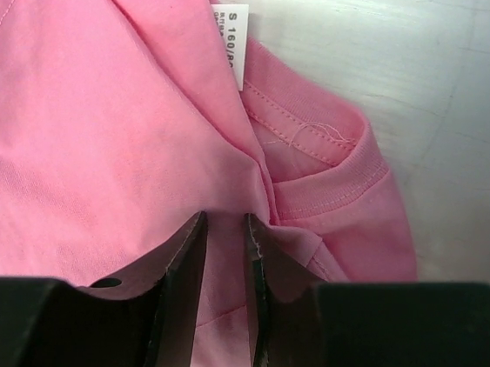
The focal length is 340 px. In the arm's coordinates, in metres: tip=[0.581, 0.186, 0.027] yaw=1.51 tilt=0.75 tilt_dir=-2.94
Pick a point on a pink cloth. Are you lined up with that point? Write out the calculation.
Pink cloth: at (108, 123)
Where the gripper would land if it went straight down: (224, 221)
Gap right in the image ≈ -0.050 m
Gap up in the image ≈ 0.041 m
Image right, in the arm's axes = (cos(yaw), sin(yaw)) = (cos(1.51), sin(1.51)) = (0.061, 0.998)
Image up, in the arm's axes = (-sin(yaw), cos(yaw)) = (-0.998, 0.061)
Move = gap right * image right + gap up * image up = -0.050 * (0.061, 0.998) + 0.041 * (-0.998, 0.061) = (-0.044, -0.047) m
New position = tip + move = (0.581, 0.186) + (-0.044, -0.047) = (0.537, 0.139) m
Distance to move = sqrt((-0.044)^2 + (-0.047)^2) = 0.064 m
Lined up (within 0.02 m)? 0.064 >= 0.02, so no
